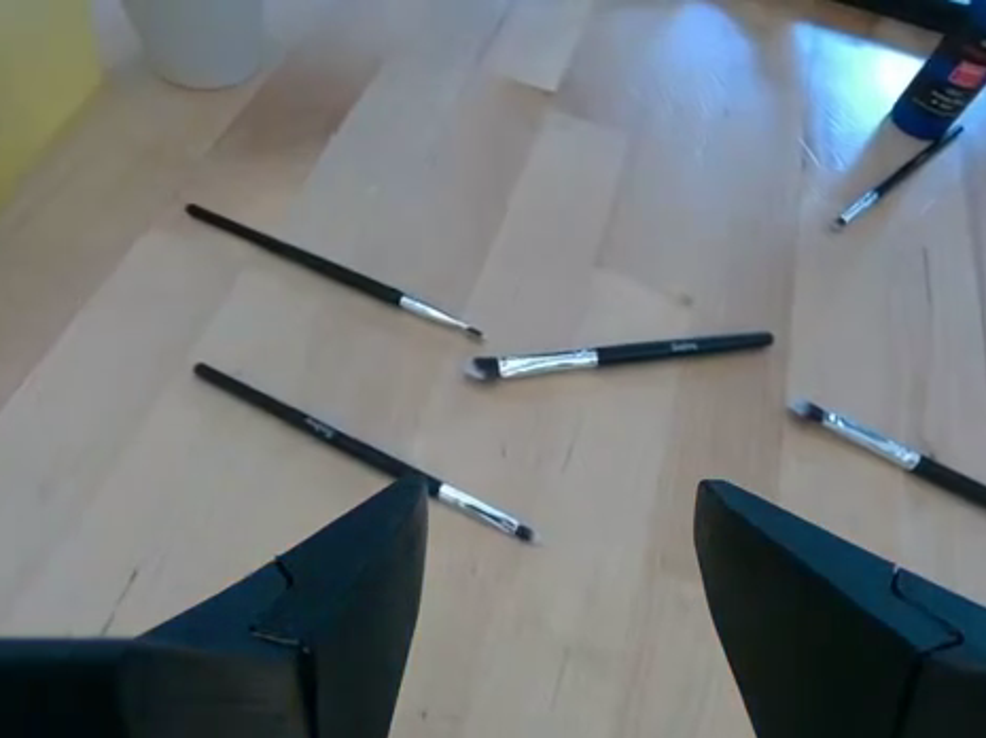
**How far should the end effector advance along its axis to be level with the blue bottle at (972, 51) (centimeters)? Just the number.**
30.1

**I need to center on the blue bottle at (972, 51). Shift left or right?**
right

